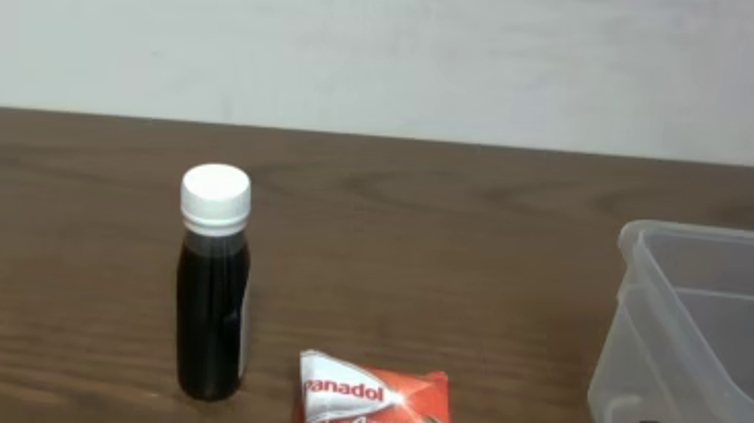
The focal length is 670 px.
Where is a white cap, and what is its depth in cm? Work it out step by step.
Position in the image: (216, 183)
Opposite edges: (215, 165), (215, 235)
Apparent span = 235 - 165 = 70 px
True span ~ 3.0 cm
Depth = focal length * true span / apparent span = 670 * 3.0 / 70 = 28.7 cm
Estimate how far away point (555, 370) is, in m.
0.362
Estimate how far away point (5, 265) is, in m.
0.407
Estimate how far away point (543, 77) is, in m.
0.570
